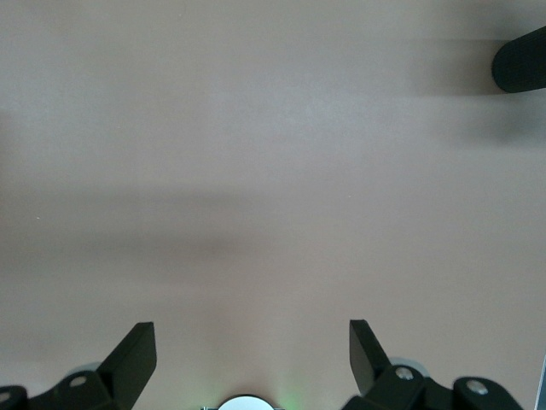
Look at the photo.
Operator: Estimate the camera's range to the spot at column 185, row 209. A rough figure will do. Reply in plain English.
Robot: The spot at column 185, row 209 sits 65 cm from the camera.
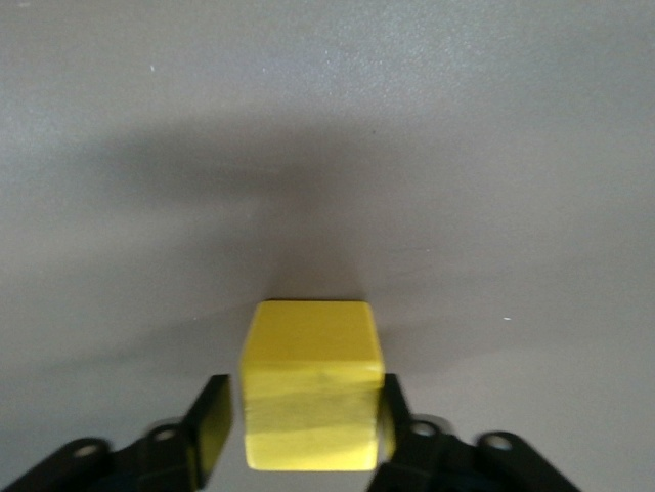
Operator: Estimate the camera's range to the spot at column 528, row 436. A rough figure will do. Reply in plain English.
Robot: The spot at column 528, row 436 sits 21 cm from the camera.
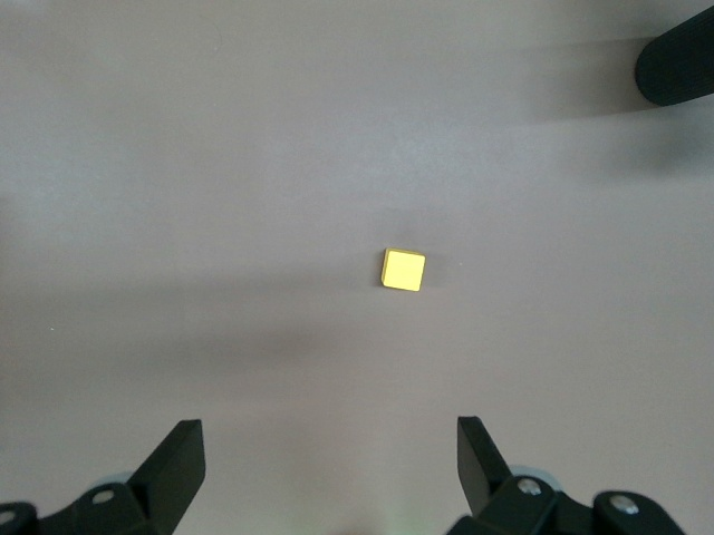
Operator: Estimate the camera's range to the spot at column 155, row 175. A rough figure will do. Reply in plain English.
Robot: The spot at column 155, row 175 sits 61 cm from the camera.
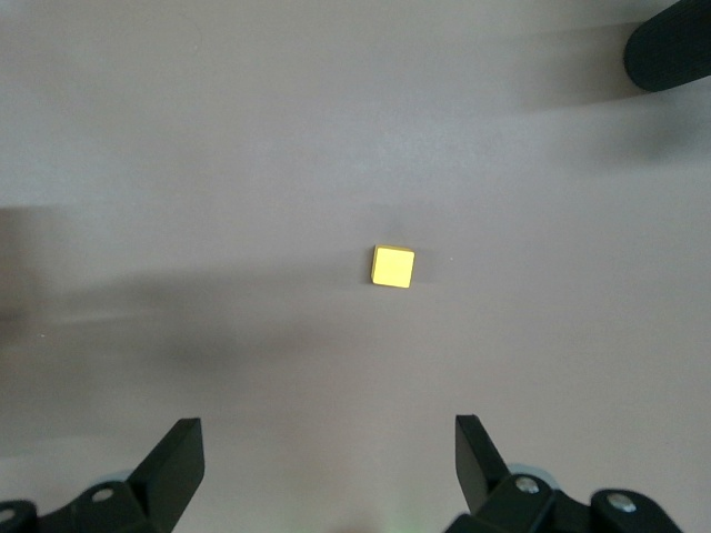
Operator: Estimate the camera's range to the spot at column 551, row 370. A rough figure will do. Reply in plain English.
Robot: The spot at column 551, row 370 sits 66 cm from the camera.
